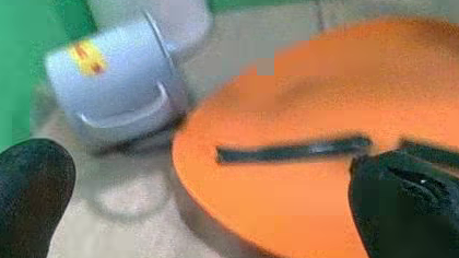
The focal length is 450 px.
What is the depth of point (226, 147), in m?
0.306
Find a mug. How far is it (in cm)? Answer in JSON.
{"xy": [117, 77], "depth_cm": 30.3}
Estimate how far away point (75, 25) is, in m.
0.418
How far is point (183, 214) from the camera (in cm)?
28.5
